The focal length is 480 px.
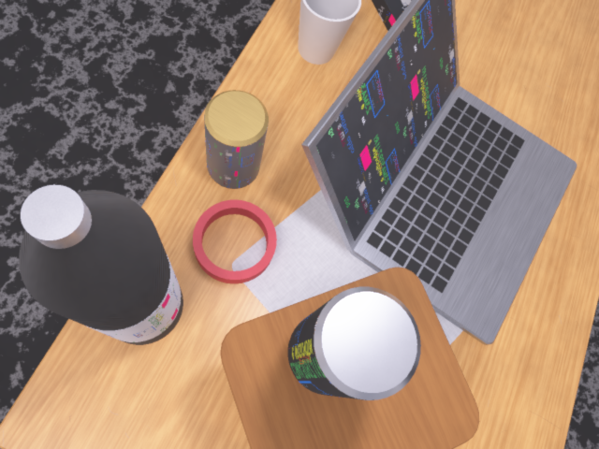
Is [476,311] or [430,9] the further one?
[476,311]

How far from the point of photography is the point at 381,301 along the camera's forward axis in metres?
0.290

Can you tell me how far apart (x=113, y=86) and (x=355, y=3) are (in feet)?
3.040

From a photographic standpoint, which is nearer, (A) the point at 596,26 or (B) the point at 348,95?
(B) the point at 348,95

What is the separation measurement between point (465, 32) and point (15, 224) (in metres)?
1.079

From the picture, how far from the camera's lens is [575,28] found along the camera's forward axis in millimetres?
774

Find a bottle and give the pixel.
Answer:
(98, 264)

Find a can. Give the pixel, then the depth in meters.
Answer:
(356, 346), 0.279 meters

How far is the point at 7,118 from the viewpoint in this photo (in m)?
1.243

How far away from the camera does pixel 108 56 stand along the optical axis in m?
1.345

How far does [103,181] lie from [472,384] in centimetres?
101.8

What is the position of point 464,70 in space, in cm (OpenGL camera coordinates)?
(24.5, 22.9, -71.1)

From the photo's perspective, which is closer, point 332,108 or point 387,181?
point 332,108

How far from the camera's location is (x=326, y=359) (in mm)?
274

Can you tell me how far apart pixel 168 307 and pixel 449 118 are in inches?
18.06

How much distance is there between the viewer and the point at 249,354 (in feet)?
1.266

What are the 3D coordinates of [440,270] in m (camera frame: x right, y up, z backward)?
(0.174, -0.057, -0.590)

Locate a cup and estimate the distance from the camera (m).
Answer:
[322,30], 0.596 m

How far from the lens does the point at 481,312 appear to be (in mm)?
583

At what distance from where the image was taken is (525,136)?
26.60 inches
